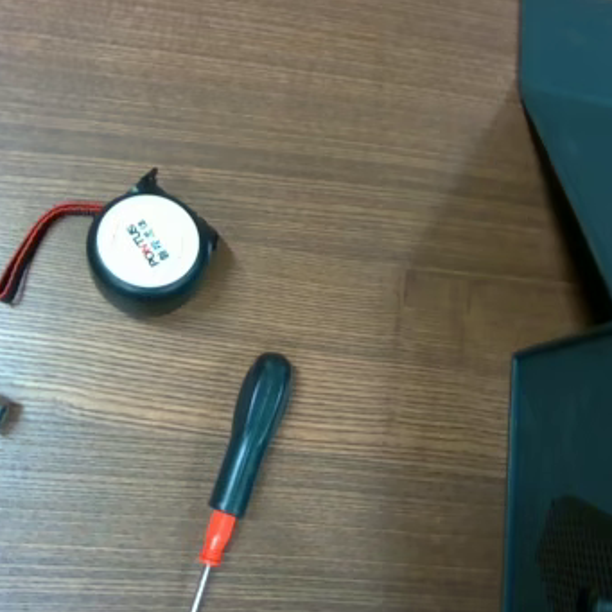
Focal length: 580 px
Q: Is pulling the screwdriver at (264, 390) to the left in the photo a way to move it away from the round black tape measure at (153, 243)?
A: No
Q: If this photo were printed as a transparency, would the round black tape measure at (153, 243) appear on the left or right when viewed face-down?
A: Right
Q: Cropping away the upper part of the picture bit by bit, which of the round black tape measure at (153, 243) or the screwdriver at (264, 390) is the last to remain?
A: The screwdriver
